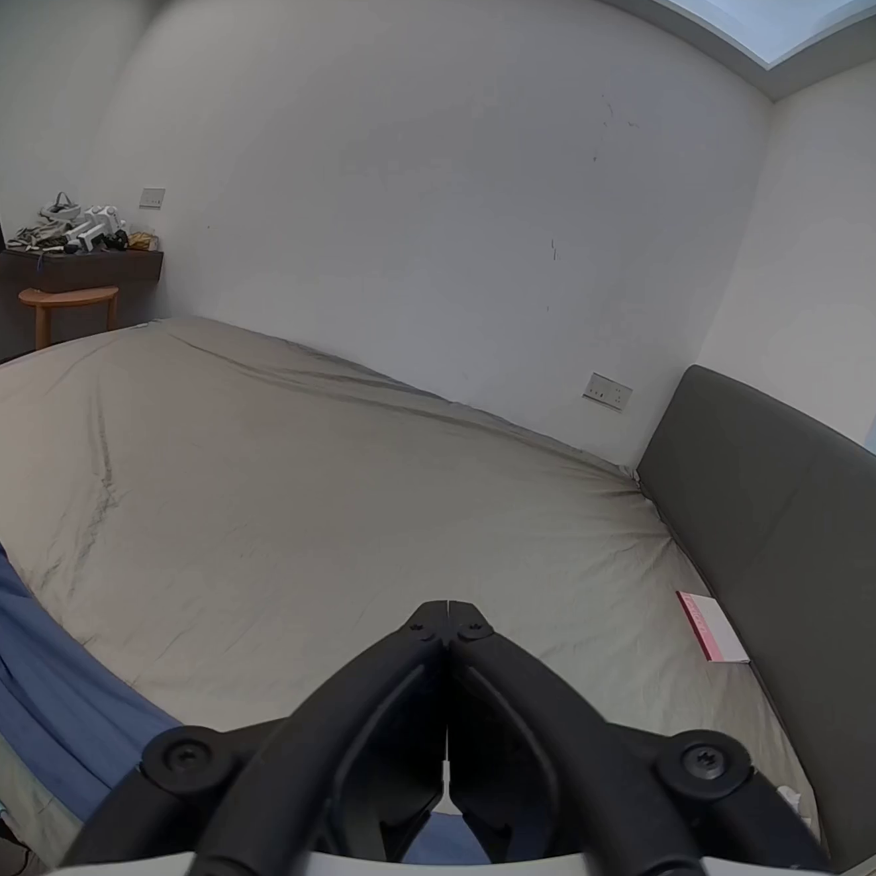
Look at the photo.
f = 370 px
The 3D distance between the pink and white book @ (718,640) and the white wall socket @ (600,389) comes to 96.1 cm.
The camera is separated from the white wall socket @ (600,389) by 132.9 cm.
